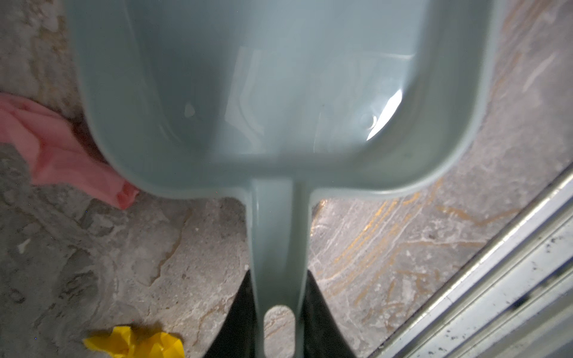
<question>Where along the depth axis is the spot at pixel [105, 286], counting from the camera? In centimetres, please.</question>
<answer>~13.4cm.</answer>
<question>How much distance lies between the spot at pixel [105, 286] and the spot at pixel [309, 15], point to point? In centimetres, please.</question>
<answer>~18.9cm.</answer>
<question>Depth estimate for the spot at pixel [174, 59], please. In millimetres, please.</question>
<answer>~78mm.</answer>
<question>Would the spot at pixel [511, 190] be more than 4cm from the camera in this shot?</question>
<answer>Yes.</answer>
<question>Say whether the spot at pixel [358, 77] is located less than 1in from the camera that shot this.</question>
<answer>No.</answer>
